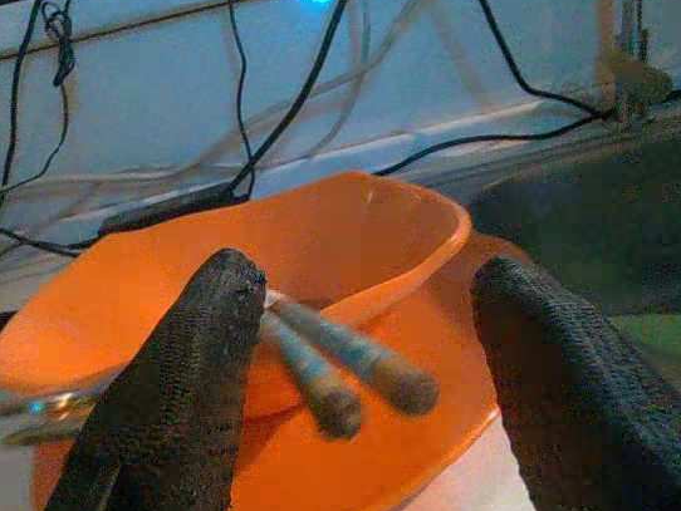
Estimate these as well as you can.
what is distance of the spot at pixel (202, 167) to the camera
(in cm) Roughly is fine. approx. 51 centimeters
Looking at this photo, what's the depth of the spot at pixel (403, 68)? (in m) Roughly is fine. approx. 0.50 meters
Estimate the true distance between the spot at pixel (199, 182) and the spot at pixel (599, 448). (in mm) approx. 493 millimeters
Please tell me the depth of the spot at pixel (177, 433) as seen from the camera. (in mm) approx. 60 millimeters
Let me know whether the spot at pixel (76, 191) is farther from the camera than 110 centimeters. no
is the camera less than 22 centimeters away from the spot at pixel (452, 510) yes
